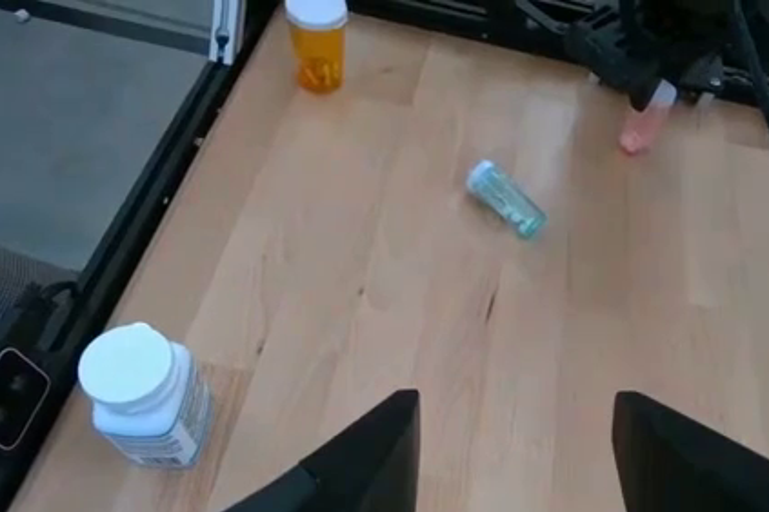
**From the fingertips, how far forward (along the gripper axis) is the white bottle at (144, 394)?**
Still 137 mm.

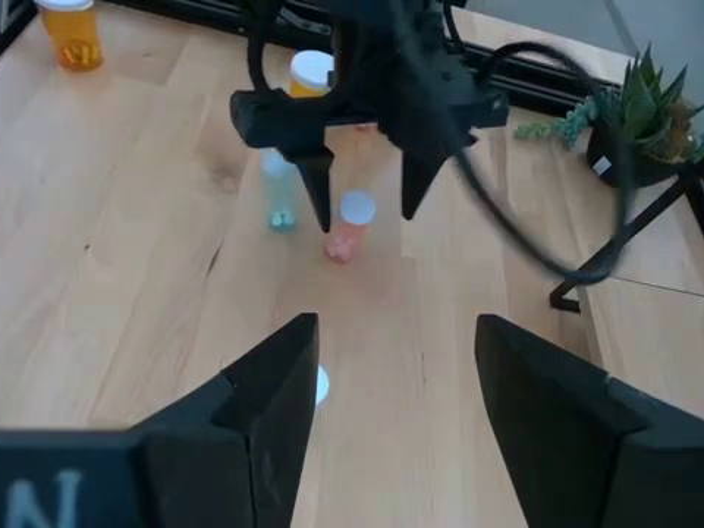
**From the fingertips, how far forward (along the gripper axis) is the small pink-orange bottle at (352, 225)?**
Still 223 mm.

